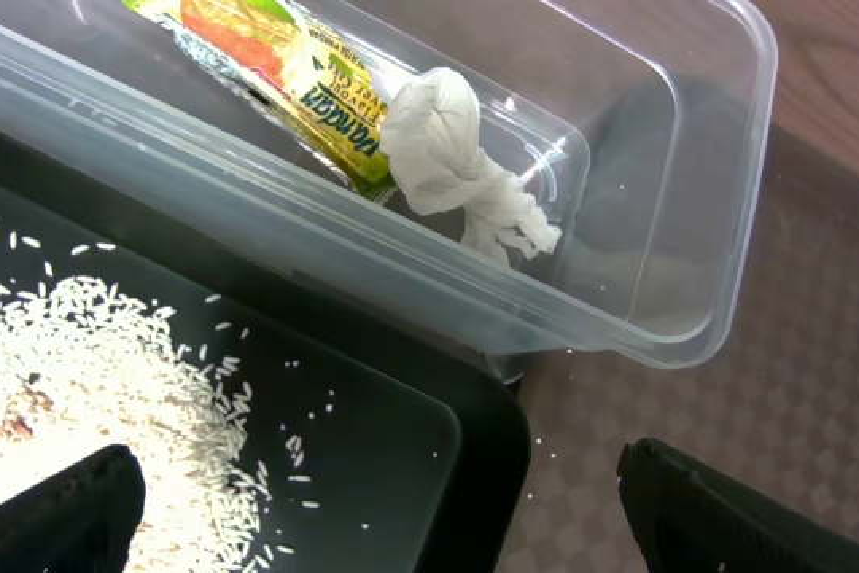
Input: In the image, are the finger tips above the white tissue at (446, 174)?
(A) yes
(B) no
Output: B
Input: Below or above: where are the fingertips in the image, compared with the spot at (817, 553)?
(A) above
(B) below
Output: A
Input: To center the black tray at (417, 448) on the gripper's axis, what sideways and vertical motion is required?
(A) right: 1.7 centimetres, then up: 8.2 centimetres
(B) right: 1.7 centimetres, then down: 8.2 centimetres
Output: B
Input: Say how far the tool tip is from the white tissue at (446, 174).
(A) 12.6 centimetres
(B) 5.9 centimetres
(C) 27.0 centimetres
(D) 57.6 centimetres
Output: A
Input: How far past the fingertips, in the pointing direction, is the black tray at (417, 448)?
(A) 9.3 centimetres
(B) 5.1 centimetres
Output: A
